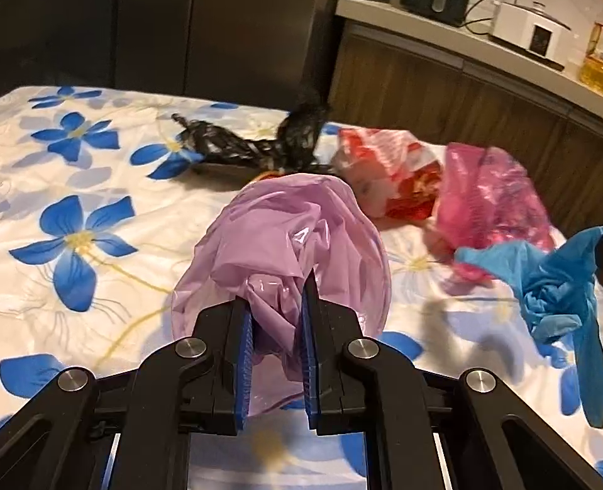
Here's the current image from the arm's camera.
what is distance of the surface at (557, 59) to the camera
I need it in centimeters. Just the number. 84.9
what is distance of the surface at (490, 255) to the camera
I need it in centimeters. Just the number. 21.6
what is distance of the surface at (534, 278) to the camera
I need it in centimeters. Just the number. 19.8
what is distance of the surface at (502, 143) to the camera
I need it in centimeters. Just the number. 83.6
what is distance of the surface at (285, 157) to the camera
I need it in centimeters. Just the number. 32.2
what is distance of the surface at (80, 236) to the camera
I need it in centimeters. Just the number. 23.5
